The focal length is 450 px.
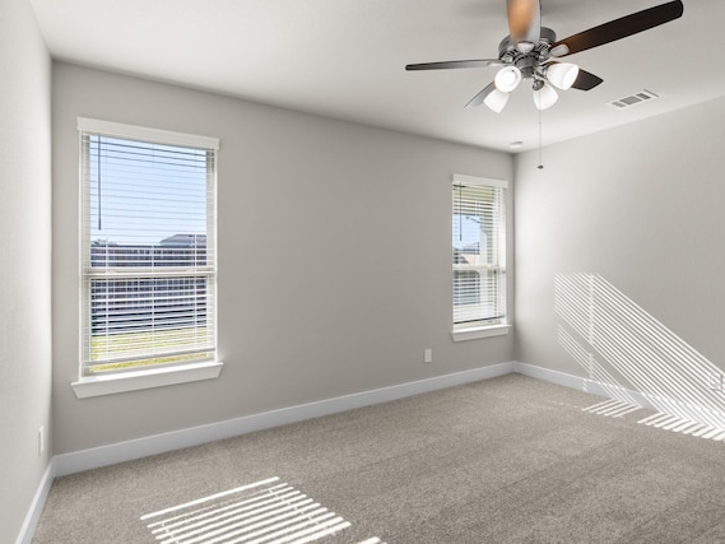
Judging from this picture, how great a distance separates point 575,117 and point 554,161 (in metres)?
0.88

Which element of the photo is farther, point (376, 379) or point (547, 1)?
point (376, 379)

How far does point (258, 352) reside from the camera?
351cm

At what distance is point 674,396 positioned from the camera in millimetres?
3739

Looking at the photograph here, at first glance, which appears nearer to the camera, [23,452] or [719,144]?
[23,452]

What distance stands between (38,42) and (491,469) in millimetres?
3583

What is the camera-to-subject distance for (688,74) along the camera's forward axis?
2959mm

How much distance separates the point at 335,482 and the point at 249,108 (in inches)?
108

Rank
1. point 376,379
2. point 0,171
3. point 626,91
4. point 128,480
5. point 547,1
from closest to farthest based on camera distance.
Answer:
point 0,171 → point 547,1 → point 128,480 → point 626,91 → point 376,379

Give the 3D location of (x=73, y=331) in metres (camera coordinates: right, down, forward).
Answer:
(-1.83, 0.38, 2.85)

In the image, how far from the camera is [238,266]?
3.43 m

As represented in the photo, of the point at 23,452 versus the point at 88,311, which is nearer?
the point at 23,452

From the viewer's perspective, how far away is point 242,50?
2670mm

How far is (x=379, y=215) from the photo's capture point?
4.17 metres

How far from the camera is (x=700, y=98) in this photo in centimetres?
341

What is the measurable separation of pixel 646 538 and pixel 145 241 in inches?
132

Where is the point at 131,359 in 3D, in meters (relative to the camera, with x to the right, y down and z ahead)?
(-1.57, 0.60, 3.06)

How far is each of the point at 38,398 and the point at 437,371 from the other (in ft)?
11.0

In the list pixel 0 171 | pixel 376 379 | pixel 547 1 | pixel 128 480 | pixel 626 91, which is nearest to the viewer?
pixel 0 171

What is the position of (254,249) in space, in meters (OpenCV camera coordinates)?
(-0.84, -0.18, 3.49)

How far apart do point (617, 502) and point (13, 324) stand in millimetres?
3085

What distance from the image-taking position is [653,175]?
385 cm

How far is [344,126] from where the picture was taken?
13.0 feet
